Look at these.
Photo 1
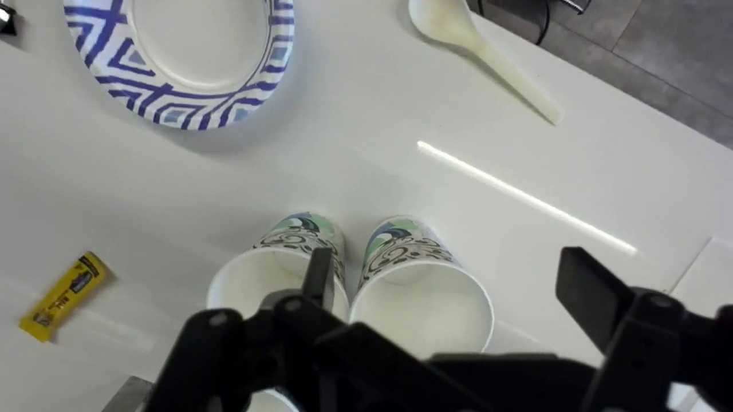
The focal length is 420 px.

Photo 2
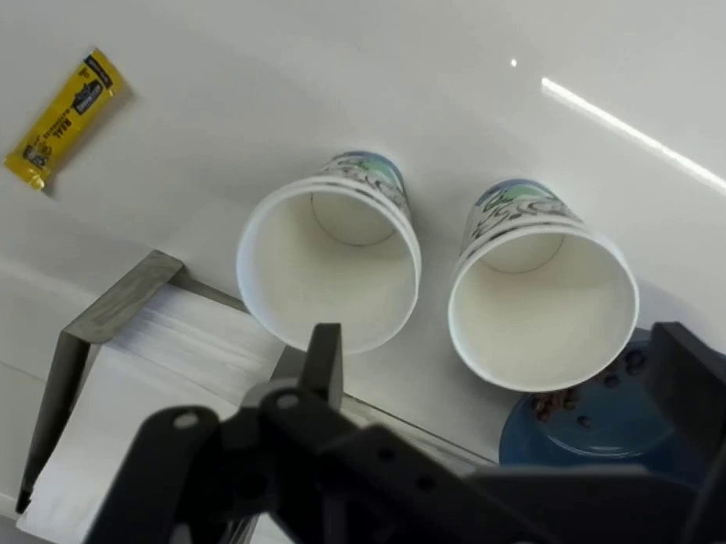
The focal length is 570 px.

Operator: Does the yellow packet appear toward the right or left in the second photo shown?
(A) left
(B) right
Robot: A
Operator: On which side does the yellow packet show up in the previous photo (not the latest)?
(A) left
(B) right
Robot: A
